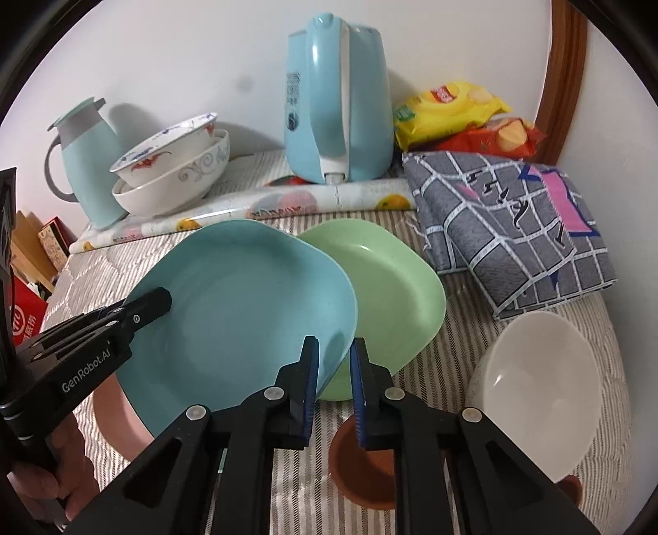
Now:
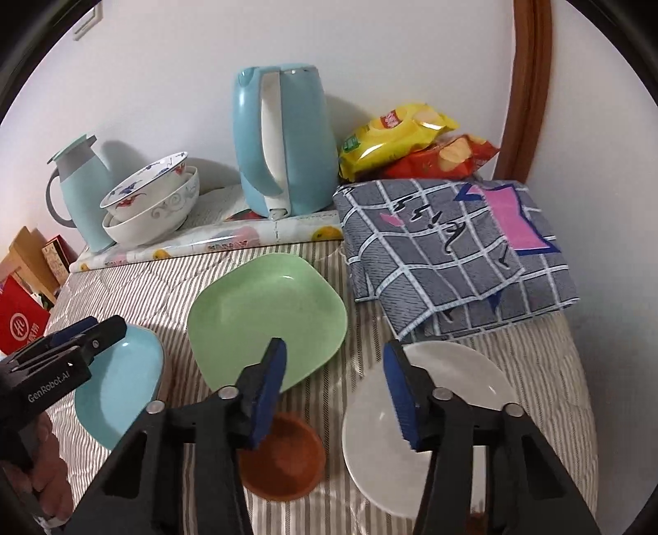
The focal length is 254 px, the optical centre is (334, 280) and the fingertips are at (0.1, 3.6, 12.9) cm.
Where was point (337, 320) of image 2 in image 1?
[433, 293]
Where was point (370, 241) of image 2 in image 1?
[460, 210]
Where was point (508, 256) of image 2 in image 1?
[563, 236]
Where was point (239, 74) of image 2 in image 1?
[314, 19]
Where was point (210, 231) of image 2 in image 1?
[251, 196]
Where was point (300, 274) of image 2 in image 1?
[380, 244]
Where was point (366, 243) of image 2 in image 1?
[455, 212]
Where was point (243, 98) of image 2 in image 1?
[320, 42]
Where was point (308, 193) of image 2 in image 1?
[369, 159]
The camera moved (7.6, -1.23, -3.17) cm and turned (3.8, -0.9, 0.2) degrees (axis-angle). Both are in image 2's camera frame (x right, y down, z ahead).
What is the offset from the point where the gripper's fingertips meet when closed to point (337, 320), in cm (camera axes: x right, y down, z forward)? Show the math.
Same point in image 1: (433, 293)
Lens distortion: small
Without the rotation = (433, 293) rotated by (-3.8, 0.9, -0.2) degrees = (438, 310)
Shift in x = 438 - 337 = 101 px
Pixels from centre = 438 - 334 = 104 px
Depth = (focal length * move right - pixels from centre * move ahead) / shift = (254 * 7.6 - 104 * (-3.17)) / 101 = (1930.4 - (-329.68)) / 101 = 2260.08 / 101 = 22.4 cm
Right of the camera = (x - centre x) * depth / focal length = (337 - 334) * 22.4 / 254 = 0.3 cm
Down from the camera = (y - centre y) * depth / focal length = (320 - 280) * 22.4 / 254 = 3.5 cm
Offset = (right, down, depth) - fingertips = (0.3, 3.5, 22.4) - (0.1, 3.6, 12.9) = (0.2, -0.1, 9.5) cm
Would closing now pinch that exact spot? no
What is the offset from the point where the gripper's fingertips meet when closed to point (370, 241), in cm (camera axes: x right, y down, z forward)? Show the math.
Same point in image 1: (460, 210)
Lens distortion: too large to triangulate
Estimated depth: about 22.2 cm
Right of the camera = (x - centre x) * depth / focal length = (370 - 334) * 22.2 / 254 = 3.1 cm
Down from the camera = (y - centre y) * depth / focal length = (241 - 280) * 22.2 / 254 = -3.4 cm
Offset = (right, down, depth) - fingertips = (3.1, -3.4, 22.2) - (0.1, 3.6, 12.9) = (3.0, -7.0, 9.3) cm
Would closing now pinch that exact spot? no
